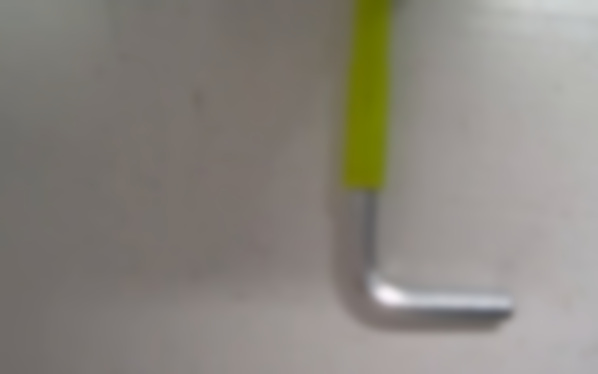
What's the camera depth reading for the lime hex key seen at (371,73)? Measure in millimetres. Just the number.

80

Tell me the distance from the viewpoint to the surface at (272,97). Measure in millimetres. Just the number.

87

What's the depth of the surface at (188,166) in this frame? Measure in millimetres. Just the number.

88

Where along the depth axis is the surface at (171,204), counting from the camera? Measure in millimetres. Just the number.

88

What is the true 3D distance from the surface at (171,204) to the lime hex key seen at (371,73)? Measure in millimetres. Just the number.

42

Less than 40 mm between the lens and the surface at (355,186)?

No

